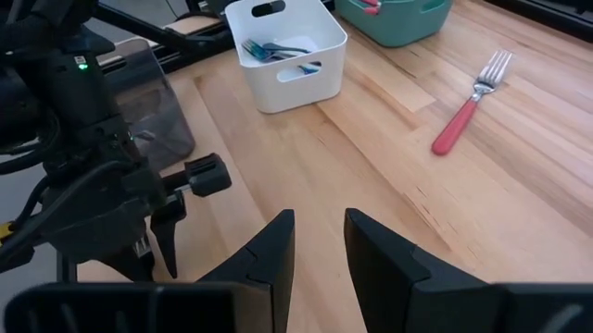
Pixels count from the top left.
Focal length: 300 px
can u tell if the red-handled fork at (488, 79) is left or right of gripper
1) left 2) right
2
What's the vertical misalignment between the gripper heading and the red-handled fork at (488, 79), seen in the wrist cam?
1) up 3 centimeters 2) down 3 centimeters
1
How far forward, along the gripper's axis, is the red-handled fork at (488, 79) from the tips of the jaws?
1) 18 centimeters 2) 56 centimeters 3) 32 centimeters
3
